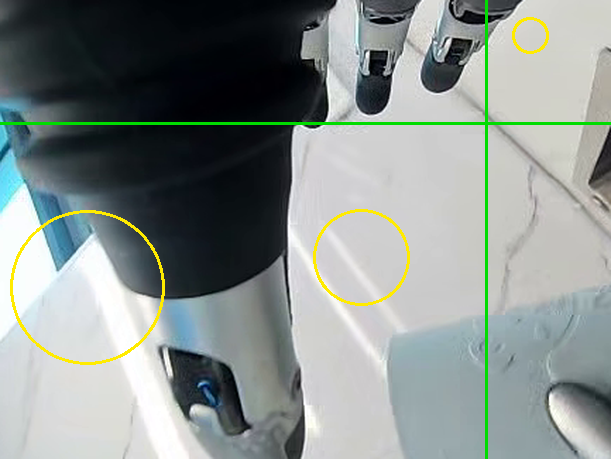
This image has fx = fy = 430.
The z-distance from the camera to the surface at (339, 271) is sixty-one centimetres.
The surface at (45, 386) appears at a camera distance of seventy-three centimetres.
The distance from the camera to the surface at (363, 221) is sixty-two centimetres.
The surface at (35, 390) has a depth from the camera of seventy-three centimetres.
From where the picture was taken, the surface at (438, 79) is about nineteen centimetres away.
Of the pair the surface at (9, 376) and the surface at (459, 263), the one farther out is the surface at (9, 376).
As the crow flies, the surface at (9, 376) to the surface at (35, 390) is eight centimetres.
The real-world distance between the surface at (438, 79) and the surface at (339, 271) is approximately forty-four centimetres.
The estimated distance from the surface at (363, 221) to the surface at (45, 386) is sixty-two centimetres.
